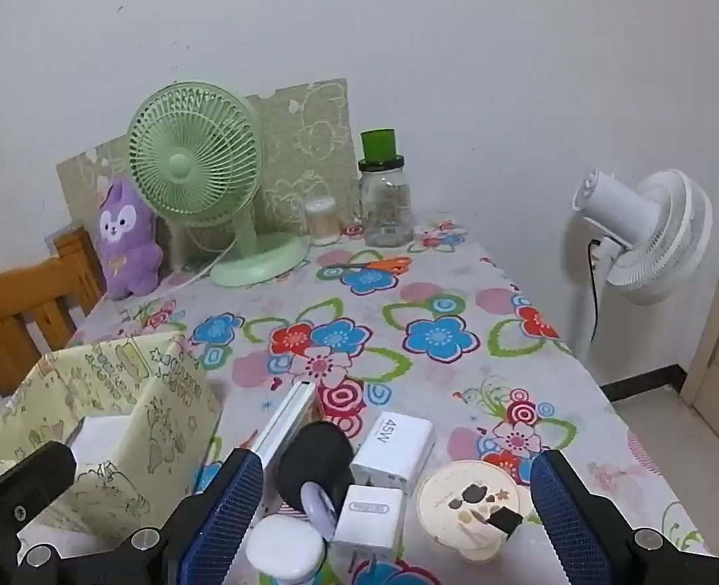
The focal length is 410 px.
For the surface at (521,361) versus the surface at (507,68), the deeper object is the surface at (507,68).
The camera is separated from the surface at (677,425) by 39.7 in.
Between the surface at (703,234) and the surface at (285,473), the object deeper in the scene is the surface at (703,234).
